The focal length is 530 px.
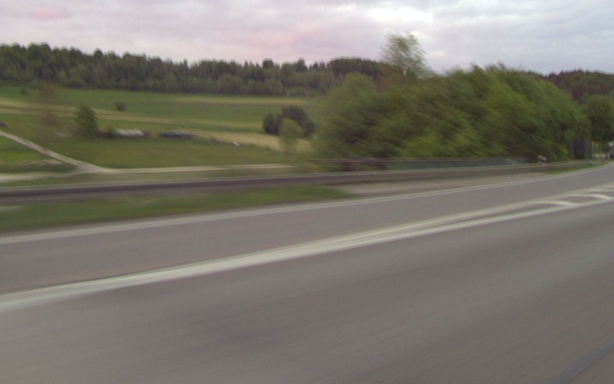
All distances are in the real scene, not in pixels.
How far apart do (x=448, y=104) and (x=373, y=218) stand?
131ft

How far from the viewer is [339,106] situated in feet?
175

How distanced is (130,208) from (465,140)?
37.3m

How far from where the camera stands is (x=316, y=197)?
16.6m

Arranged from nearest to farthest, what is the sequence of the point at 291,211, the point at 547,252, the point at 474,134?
the point at 547,252
the point at 291,211
the point at 474,134

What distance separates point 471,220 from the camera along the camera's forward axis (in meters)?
12.5

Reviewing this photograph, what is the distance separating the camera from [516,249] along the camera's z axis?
8.94 meters

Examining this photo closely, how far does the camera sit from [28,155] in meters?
14.1

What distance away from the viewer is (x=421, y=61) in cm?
6351

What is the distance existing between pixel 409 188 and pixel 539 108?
35095mm

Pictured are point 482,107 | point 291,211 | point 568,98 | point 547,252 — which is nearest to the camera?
point 547,252

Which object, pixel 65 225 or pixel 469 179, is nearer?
pixel 65 225

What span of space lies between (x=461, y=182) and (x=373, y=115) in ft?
85.2

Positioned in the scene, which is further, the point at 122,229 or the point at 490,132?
the point at 490,132

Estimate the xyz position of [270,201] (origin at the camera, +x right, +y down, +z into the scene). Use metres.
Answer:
(-1.04, 0.27, 15.01)

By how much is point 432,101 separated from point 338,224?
140 ft

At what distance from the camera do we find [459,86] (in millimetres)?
51145

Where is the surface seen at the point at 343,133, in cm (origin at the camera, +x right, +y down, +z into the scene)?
(341, -560, 5273)

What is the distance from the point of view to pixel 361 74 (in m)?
65.1

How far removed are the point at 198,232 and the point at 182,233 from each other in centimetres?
32

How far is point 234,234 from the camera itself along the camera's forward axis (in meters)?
9.38

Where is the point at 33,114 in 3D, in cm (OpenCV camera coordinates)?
(-3777, -1017, 6799)

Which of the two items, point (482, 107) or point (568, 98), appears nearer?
point (482, 107)
